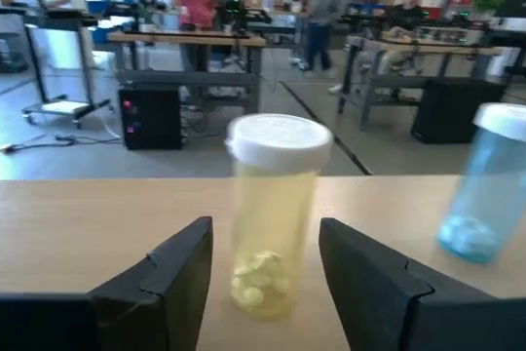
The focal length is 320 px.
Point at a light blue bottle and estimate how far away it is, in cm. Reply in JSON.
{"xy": [510, 161], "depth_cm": 11.2}
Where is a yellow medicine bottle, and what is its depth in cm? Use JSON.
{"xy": [279, 144], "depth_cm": 8.7}
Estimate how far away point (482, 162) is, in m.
0.120
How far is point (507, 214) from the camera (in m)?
0.123
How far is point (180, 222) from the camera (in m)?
0.149
